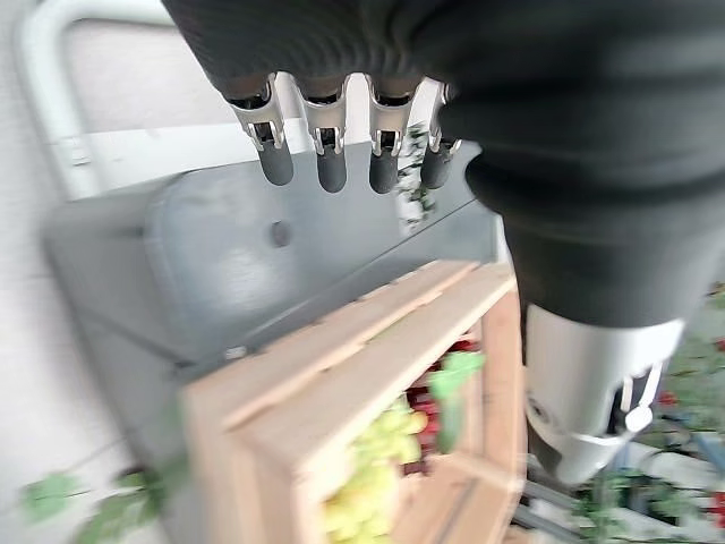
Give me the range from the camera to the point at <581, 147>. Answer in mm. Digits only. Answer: 51
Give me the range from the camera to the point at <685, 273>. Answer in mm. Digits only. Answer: 57
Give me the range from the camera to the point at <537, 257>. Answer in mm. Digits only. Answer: 68
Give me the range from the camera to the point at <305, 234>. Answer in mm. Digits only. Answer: 336
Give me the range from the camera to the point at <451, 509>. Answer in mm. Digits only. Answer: 565
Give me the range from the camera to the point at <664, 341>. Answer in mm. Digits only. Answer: 66
